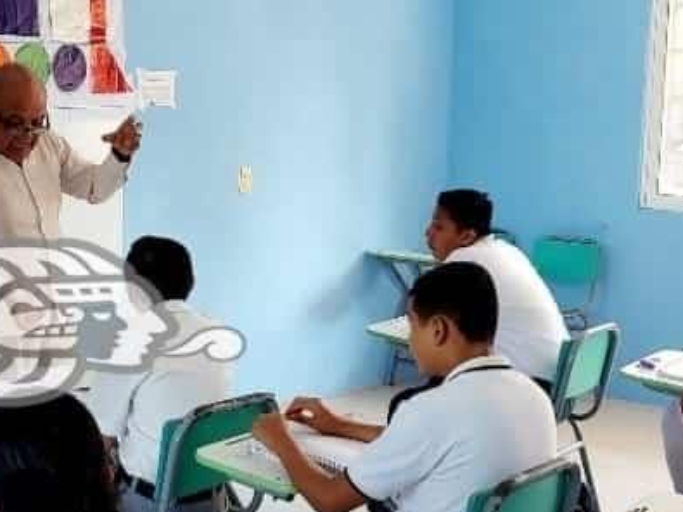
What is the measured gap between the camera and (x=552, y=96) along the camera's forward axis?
6.29 metres

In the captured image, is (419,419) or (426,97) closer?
(419,419)

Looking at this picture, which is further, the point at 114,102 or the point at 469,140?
the point at 469,140

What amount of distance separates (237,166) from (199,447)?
2530 millimetres

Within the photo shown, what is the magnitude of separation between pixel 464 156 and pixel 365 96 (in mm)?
891

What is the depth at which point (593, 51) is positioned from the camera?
6156 mm

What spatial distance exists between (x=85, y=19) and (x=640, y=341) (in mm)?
3207

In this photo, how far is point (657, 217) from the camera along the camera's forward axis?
239 inches

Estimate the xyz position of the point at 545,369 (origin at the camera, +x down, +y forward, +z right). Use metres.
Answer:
(0.35, 3.89, 0.63)

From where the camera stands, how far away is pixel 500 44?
6415 mm

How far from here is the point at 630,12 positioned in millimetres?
6039

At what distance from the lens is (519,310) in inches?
153

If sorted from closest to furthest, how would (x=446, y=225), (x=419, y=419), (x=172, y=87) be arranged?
(x=419, y=419) → (x=446, y=225) → (x=172, y=87)

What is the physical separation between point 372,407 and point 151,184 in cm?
171

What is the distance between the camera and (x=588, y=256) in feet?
20.2

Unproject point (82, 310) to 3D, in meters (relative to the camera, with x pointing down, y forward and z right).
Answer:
(0.19, 4.20, -0.89)

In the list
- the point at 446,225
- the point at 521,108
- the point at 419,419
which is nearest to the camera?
the point at 419,419

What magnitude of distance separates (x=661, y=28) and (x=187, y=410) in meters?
3.94

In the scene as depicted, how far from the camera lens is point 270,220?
5408 mm

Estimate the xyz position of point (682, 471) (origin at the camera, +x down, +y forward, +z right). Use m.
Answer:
(0.65, 3.81, 1.02)

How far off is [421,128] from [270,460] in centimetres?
398

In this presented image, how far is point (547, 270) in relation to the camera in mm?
6254

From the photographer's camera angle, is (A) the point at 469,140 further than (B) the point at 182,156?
Yes
